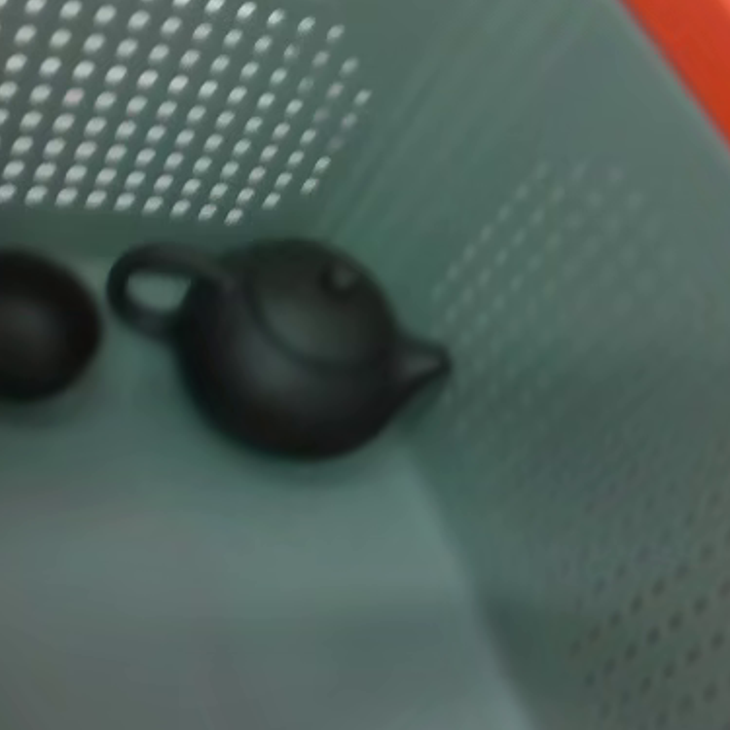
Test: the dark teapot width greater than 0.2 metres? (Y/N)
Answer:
N.
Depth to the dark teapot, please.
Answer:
Somewhere near 0.374 metres.
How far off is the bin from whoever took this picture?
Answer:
Estimated at 0.347 metres.
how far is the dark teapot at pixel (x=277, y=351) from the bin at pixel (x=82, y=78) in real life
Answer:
Around 0.103 metres, point to point.
